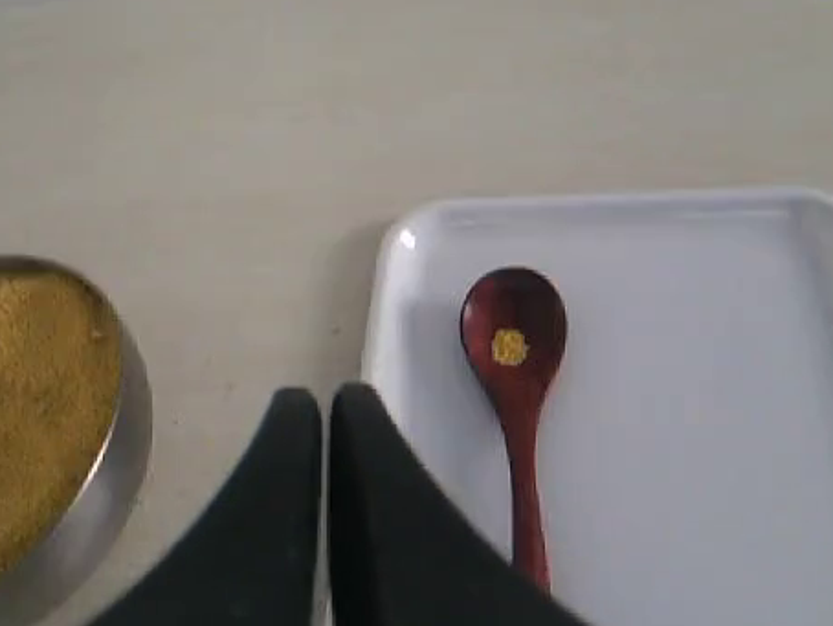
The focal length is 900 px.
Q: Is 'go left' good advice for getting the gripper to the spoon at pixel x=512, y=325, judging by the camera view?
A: no
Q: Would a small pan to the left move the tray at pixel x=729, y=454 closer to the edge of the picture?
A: yes
